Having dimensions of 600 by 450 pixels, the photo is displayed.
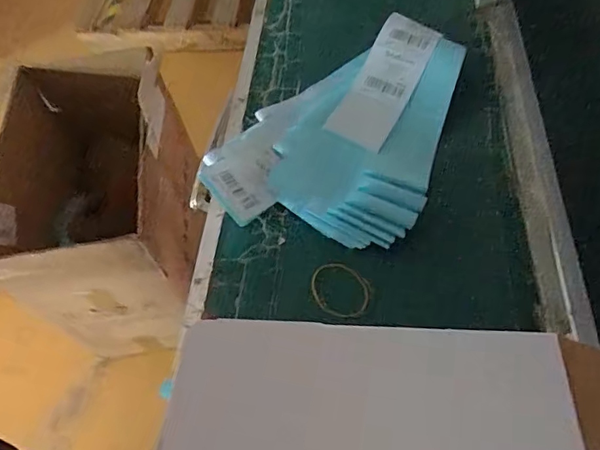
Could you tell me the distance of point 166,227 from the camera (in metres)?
1.19

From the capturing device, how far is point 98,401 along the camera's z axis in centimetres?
127.0

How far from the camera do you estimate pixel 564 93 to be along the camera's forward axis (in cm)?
75.9

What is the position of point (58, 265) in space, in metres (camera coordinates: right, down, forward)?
(-0.417, 0.069, 0.858)

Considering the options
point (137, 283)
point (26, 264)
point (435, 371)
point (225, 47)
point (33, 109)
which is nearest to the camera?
point (435, 371)

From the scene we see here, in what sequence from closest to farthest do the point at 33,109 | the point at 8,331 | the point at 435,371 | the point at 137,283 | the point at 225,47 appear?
the point at 435,371, the point at 137,283, the point at 33,109, the point at 8,331, the point at 225,47

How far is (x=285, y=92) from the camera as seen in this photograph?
2.331 ft

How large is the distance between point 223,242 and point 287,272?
0.276 ft

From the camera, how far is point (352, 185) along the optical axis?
571 mm

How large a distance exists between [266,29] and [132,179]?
63.2 cm

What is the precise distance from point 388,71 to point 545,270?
13.76 inches

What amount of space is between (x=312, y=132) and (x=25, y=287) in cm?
62.7

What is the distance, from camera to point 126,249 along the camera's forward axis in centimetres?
83.7

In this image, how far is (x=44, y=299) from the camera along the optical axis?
37.56 inches

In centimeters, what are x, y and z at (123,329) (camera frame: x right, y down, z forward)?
(-39.4, 23.1, 111.3)

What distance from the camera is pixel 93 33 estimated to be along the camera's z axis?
178.9 centimetres

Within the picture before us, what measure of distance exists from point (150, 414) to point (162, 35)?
123.6cm

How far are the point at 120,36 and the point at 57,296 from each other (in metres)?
1.20

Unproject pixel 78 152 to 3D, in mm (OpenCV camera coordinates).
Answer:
(-570, -187, 1258)

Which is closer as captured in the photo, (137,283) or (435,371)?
(435,371)

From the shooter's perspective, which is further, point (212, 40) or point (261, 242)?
point (212, 40)

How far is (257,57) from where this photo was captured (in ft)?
2.43

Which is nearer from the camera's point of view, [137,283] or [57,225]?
[137,283]
